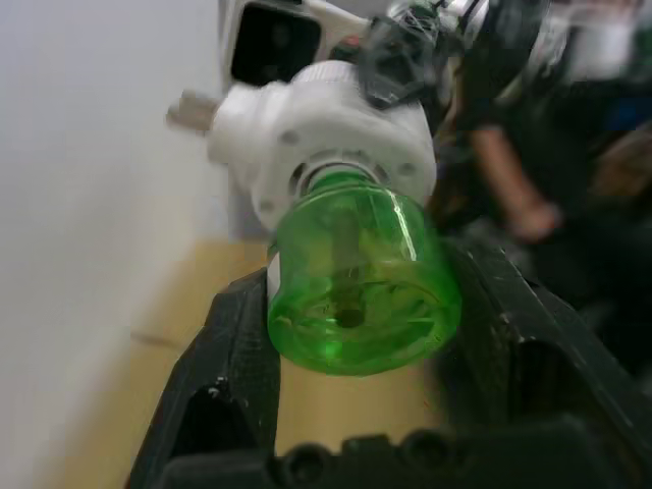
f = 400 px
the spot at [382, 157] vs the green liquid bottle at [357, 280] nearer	The green liquid bottle at [357, 280]
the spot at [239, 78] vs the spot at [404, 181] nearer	The spot at [404, 181]
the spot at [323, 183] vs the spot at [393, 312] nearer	The spot at [393, 312]
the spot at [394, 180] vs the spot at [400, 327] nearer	The spot at [400, 327]
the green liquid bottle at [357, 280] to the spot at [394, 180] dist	2.0 inches
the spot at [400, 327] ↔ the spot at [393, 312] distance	0.2 inches
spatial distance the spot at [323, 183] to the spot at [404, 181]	1.1 inches
